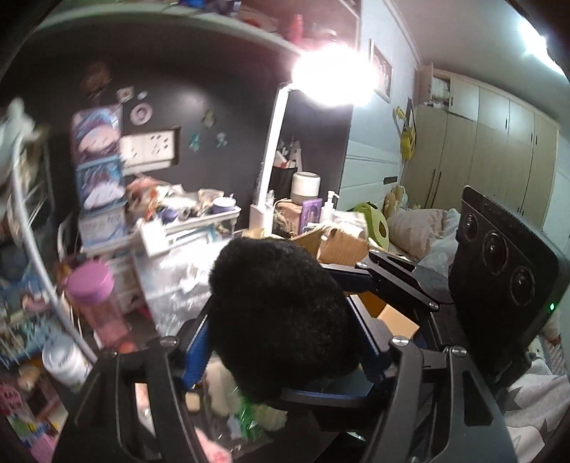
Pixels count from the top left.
**Question:** Distance from the point at column 105, row 306 to the point at column 280, row 328, in centimeters? Tell me briefly.
**Answer:** 26.0 cm or so.

**Question:** How much distance separates the camera from the point at column 280, row 328, in centimeters? Tell me briefly.
**Answer:** The depth is 9.2 cm.

**Question:** What's the depth to the point at column 311, row 280, in centimeters? Tell me briefly.
**Answer:** Roughly 10.6 cm.

**Question:** Depth to the point at column 187, row 91, please. (in centimeters) Tell me briefly.
**Answer:** Approximately 40.9 cm.

**Question:** Is the gap between the camera and the point at column 442, row 219 smaller than 230 cm? Answer yes or no.
**Answer:** yes

